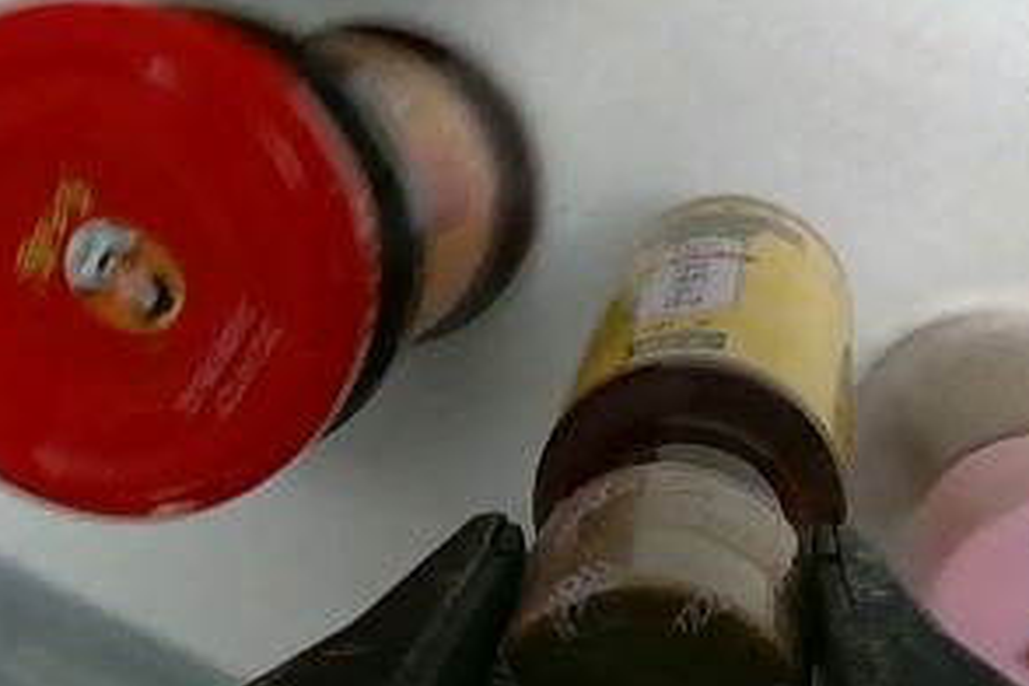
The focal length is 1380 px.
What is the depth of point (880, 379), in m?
0.298
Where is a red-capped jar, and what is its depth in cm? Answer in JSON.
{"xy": [159, 236], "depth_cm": 16.7}
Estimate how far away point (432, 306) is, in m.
0.227
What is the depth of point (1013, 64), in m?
0.285
